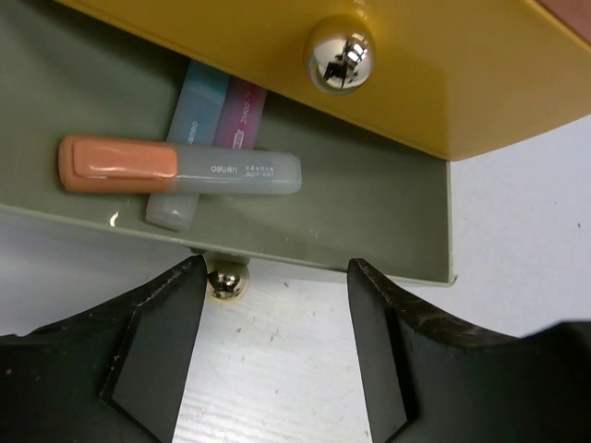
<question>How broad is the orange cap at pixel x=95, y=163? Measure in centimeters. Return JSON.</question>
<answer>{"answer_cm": 2.4}</answer>
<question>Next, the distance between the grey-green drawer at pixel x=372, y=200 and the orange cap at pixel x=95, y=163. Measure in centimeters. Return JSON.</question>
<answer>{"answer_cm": 14.2}</answer>
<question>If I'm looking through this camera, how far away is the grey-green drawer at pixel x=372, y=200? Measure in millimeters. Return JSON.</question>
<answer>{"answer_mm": 208}</answer>
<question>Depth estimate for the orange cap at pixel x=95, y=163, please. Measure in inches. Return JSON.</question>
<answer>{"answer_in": 6.1}</answer>
